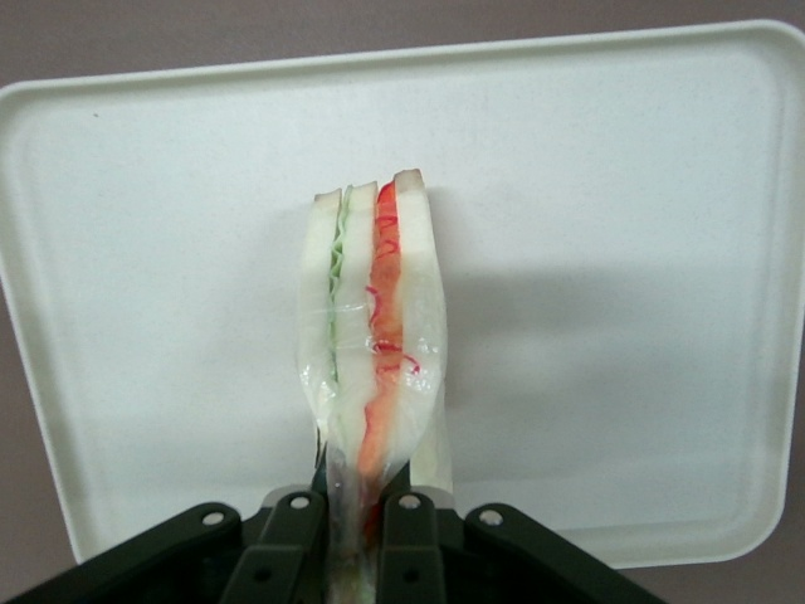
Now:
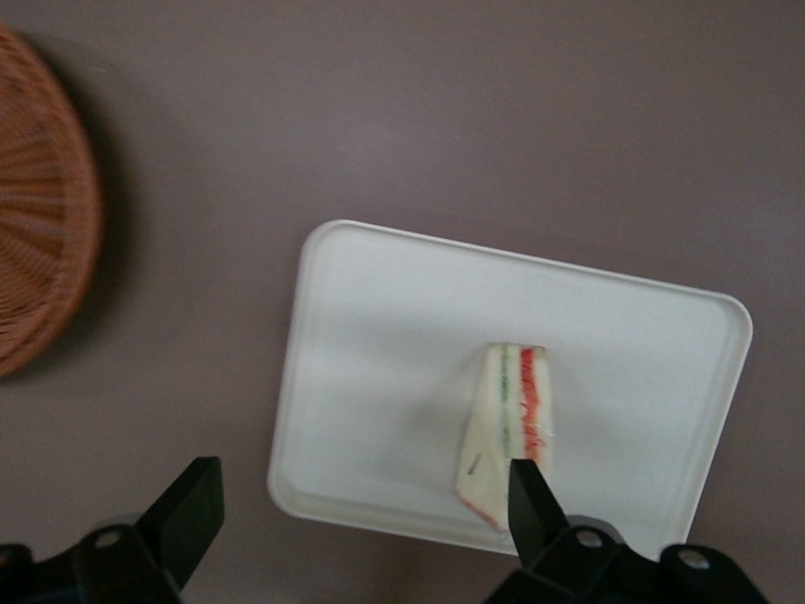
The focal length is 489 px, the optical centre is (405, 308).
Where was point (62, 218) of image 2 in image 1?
out of view
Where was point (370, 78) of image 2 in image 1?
out of view
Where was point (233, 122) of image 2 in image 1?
out of view
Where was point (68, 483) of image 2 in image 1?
out of view
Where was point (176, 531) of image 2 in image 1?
on the gripper
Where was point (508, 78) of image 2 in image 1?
out of view
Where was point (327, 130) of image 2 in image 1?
out of view
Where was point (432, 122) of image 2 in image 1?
out of view
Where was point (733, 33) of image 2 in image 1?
out of view
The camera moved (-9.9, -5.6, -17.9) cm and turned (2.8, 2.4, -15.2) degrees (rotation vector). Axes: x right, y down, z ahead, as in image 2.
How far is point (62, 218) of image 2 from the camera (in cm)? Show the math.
Same point in image 1: out of view, so can't triangulate
Depth ≈ 38.5 cm
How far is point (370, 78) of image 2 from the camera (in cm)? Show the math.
Same point in image 1: out of view, so can't triangulate
Depth ≈ 38.2 cm
